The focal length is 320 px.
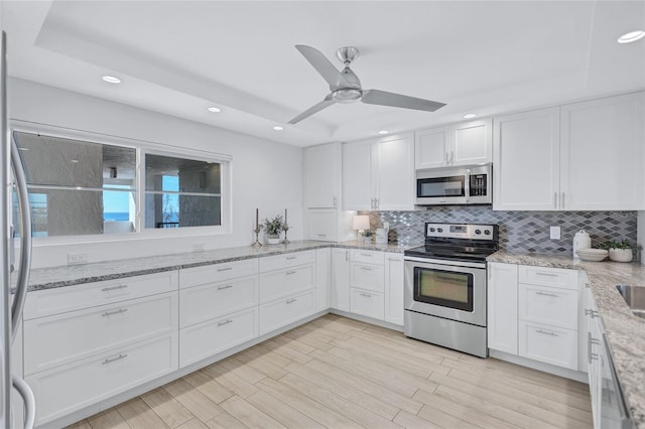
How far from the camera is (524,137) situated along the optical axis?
2.98 metres

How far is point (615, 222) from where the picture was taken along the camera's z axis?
283 cm

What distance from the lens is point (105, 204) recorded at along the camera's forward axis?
2768 millimetres

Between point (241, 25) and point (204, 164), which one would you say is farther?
point (204, 164)

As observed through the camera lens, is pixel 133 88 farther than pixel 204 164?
No

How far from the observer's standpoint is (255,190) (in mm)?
3961

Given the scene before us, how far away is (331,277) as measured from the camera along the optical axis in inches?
160

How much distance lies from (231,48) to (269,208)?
227cm

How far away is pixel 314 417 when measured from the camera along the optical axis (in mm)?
2105

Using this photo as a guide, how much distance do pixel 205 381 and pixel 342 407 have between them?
1.14 metres

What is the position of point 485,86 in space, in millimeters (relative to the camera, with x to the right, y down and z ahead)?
(1411, -1114, 2742)

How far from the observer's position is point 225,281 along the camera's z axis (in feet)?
9.36

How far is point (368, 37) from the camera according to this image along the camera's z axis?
6.42ft

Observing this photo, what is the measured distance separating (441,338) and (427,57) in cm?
253

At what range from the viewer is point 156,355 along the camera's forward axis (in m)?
2.38

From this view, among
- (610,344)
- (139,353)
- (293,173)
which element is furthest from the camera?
(293,173)

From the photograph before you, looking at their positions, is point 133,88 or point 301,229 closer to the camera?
point 133,88

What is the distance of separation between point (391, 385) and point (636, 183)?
2502mm

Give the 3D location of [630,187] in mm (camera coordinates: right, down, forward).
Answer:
(2458, -213, 2525)

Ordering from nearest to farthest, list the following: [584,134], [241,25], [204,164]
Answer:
[241,25] < [584,134] < [204,164]

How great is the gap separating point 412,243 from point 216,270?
7.93 feet

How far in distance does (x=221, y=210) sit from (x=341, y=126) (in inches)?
69.5

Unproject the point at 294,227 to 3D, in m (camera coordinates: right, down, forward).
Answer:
(-0.39, 0.18, 4.48)
